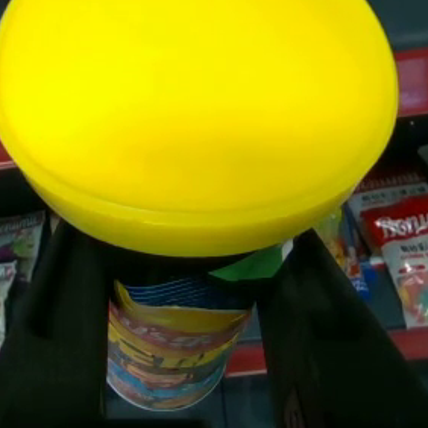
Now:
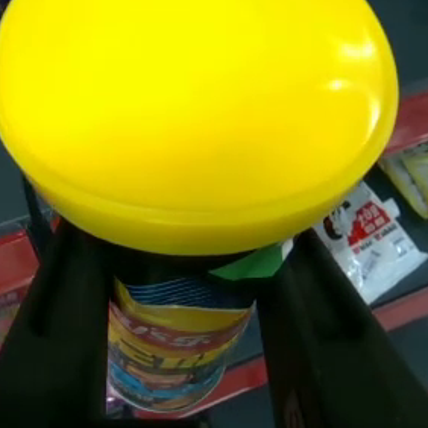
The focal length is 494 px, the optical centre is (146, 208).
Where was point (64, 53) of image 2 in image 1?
moved
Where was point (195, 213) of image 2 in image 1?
moved
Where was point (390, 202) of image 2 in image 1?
out of view
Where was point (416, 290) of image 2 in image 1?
out of view
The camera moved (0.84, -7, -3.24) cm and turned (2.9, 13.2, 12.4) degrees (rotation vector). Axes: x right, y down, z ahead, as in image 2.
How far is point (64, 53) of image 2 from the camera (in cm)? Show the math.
In image 1: it moved, so can't triangulate
Depth ≈ 7.1 cm
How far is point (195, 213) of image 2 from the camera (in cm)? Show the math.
In image 1: it moved, so can't triangulate
Depth ≈ 6.3 cm
